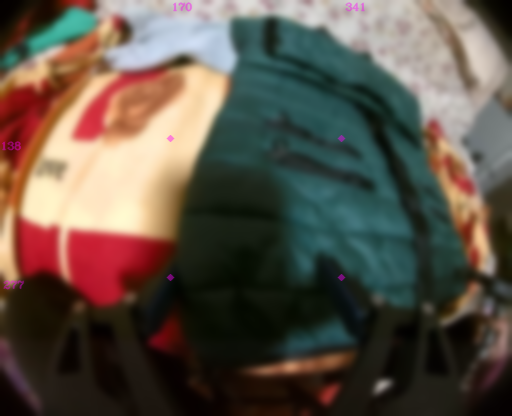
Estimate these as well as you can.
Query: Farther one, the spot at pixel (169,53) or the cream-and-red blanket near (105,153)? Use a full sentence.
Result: Of the spot at pixel (169,53) and the cream-and-red blanket near (105,153), the one sitting further away is the spot at pixel (169,53).
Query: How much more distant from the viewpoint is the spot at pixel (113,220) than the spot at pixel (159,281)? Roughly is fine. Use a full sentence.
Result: Compared with the spot at pixel (159,281), the spot at pixel (113,220) is farther from the lens by 3 cm.
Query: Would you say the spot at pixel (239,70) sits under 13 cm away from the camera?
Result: no
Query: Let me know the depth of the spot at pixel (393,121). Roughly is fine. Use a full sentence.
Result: Relative to the camera, the spot at pixel (393,121) sits at a depth of 29 cm.
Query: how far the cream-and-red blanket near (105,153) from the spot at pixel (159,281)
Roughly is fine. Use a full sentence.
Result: The distance separating the cream-and-red blanket near (105,153) and the spot at pixel (159,281) is roughly 13 cm.
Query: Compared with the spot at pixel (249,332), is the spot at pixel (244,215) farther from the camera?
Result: yes
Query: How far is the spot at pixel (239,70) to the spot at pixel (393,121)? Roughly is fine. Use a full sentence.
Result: Measured point to point, the spot at pixel (239,70) and the spot at pixel (393,121) are 30 cm apart.
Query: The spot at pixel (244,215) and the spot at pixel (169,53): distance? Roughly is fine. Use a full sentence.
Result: The distance of the spot at pixel (244,215) from the spot at pixel (169,53) is about 27 cm.
